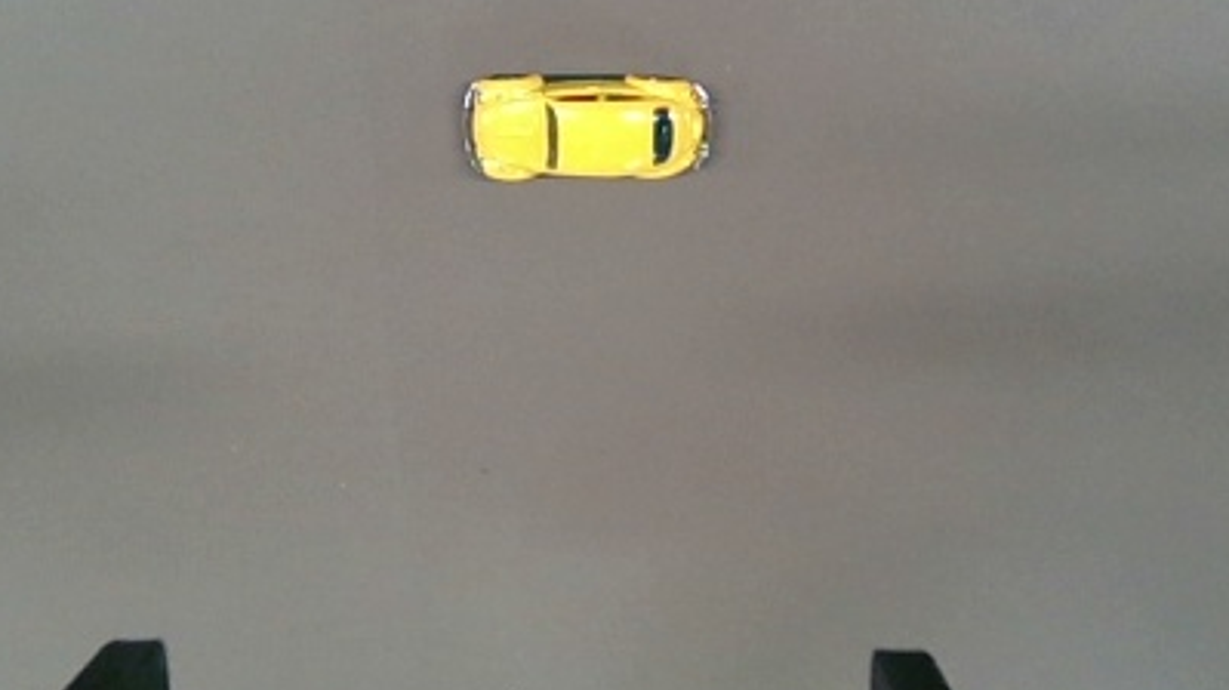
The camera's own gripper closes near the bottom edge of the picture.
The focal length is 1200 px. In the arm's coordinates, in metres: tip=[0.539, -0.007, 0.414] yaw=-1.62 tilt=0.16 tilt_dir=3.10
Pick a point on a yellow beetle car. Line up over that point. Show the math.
Yellow beetle car: pixel (596, 127)
Where the gripper would land: (573, 145)
Gap right in the picture ≈ 0.011 m
Gap up in the picture ≈ 0.009 m
Picture right, in the arm's axes = (cos(yaw), sin(yaw)) = (cos(-1.62), sin(-1.62)) = (-0.049, -0.999)
Picture up, in the arm's axes = (-sin(yaw), cos(yaw)) = (0.999, -0.049)
Move = gap right · picture right + gap up · picture up = 0.011 · (-0.049, -0.999) + 0.009 · (0.999, -0.049) = (0.008, -0.011) m
New position = tip + move = (0.539, -0.007) + (0.008, -0.011) = (0.547, -0.018) m
Distance to move = √(0.008² + (-0.011)²) = 0.014 m
Lined up before moving (within 0.02 m)? 0.014 < 0.02, so yes
